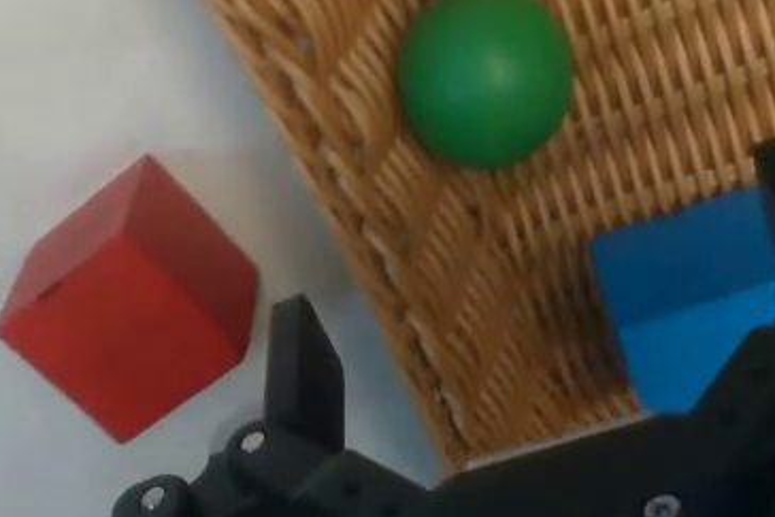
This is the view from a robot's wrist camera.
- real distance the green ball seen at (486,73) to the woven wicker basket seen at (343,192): 4.5 centimeters
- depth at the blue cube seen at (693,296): 32.7 centimeters
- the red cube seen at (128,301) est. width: 6.7 centimeters
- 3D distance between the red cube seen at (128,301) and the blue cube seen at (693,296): 14.5 centimeters
